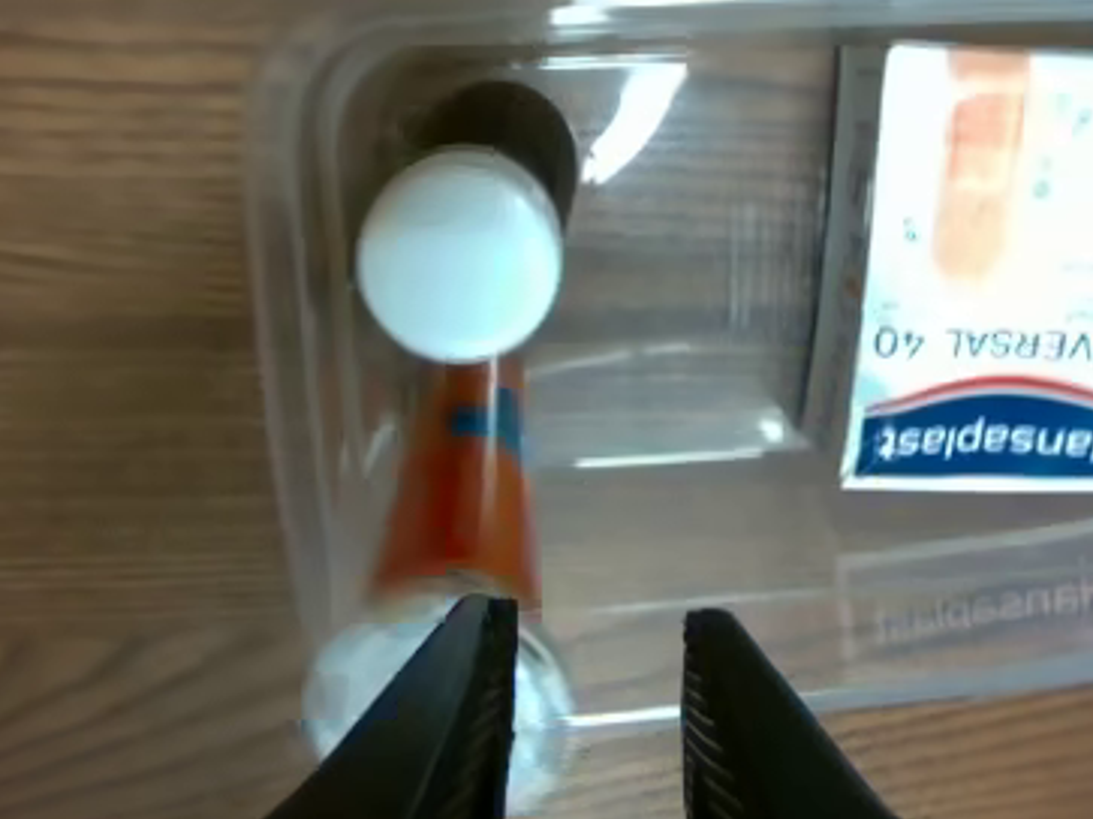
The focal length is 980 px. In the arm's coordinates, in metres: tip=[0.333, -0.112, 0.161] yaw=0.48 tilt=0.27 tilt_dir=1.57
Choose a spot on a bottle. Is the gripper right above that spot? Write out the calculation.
Bottle: at (456, 465)
Spot straight below the gripper: (510, 291)
Error right in the image ≈ -0.014 m
Error up in the image ≈ -0.018 m
Image right, in the arm's axes = (cos(yaw), sin(yaw)) = (cos(0.48), sin(0.48)) = (0.887, 0.462)
Image up, in the arm's axes = (-sin(yaw), cos(yaw)) = (-0.462, 0.887)
Move = error right × image right + error up × image up = -0.014 × (0.887, 0.462) + (-0.018) × (-0.462, 0.887) = (-0.004, -0.022) m
Target = tip + move = (0.333, -0.112) + (-0.004, -0.022) = (0.329, -0.134) m
Distance to move = √((-0.004)² + (-0.022)²) = 0.022 m
Lined up (within 0.02 m)? 0.022 ≥ 0.02, so no
